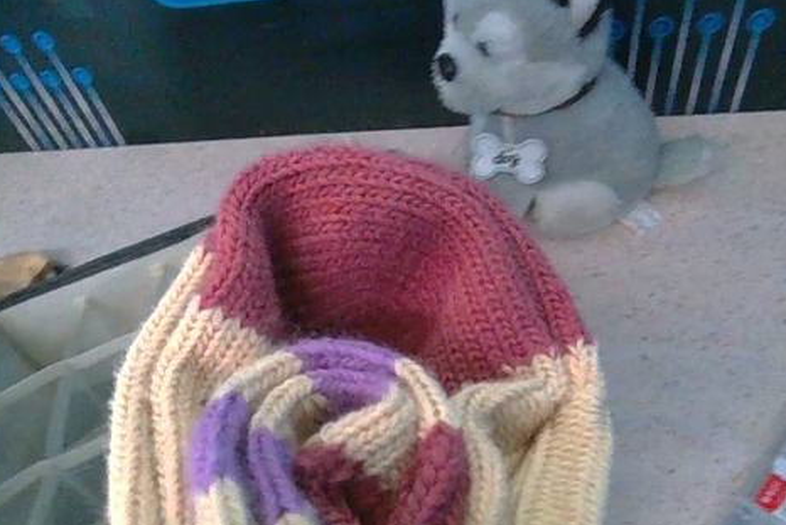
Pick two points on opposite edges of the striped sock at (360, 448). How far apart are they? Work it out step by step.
Real span ~ 5.3 cm
Endpoints: (110, 448), (609, 448)
Span in the image = 609 - 110 = 499 px
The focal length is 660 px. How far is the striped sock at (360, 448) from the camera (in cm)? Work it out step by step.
Depth = focal length * real span / span in the image = 660 * 5.3 / 499 = 7.0 cm
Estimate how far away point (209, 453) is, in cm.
6.4
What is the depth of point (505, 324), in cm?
8.0
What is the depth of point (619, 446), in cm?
43.8
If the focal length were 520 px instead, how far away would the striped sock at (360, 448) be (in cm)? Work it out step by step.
Depth = focal length * real span / span in the image = 520 * 5.3 / 499 = 5.5 cm
